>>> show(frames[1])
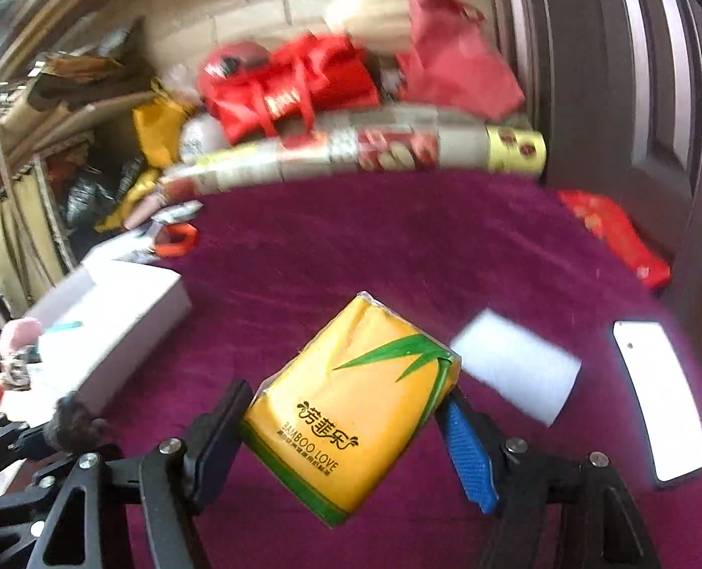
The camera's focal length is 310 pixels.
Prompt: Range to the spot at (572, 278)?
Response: 26.9 centimeters.

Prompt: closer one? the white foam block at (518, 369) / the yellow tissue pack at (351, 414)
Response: The yellow tissue pack.

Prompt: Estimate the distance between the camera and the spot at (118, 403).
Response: 19.2 centimeters.

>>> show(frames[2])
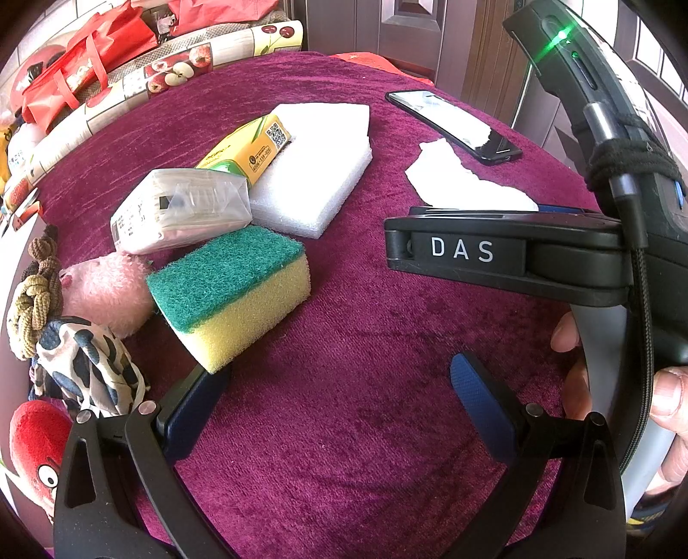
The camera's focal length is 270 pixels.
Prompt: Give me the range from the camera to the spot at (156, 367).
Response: 10.0 centimeters.

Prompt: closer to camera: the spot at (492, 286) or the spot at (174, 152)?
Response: The spot at (492, 286).

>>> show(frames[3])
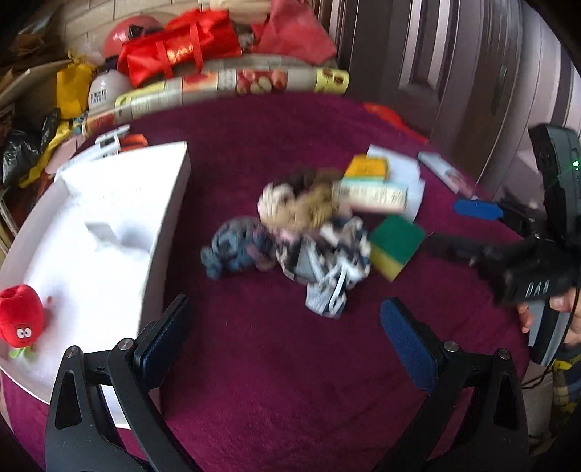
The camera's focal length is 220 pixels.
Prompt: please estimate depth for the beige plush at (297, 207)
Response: 14.1 centimeters.

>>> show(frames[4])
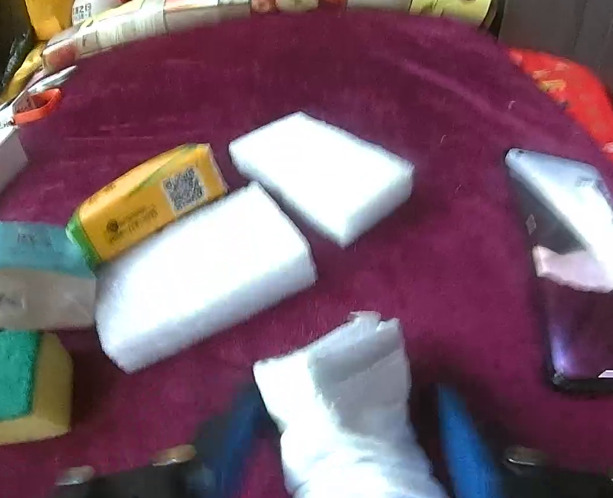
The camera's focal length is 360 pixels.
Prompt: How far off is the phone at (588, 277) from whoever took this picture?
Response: 12.8 centimeters.

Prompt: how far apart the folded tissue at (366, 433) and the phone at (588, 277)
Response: 12.8 centimeters.

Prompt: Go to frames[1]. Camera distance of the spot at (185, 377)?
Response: 21.7 centimeters.

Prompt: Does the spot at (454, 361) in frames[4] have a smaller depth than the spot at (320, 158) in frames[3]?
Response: Yes.

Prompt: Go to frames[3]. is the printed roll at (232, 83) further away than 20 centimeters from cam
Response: Yes.

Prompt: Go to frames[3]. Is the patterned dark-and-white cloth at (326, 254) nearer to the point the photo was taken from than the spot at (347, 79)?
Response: Yes.

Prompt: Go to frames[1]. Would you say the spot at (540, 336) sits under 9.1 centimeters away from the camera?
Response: No.

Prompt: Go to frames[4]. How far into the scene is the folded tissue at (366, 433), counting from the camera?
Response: 7.9 centimeters.

